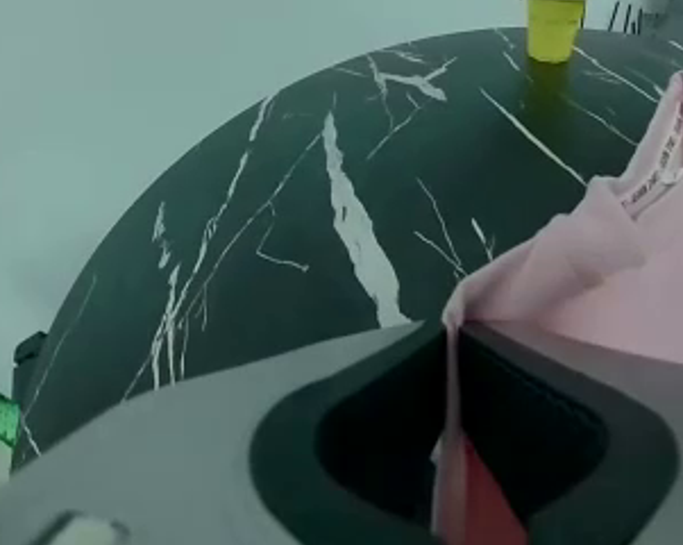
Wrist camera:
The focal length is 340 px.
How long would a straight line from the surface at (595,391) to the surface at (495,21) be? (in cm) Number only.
89.0

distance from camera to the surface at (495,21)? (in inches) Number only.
24.3

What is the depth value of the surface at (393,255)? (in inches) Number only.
7.4

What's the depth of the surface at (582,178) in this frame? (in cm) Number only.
17.9

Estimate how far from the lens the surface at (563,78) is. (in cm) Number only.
24.2

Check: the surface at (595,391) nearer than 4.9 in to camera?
yes

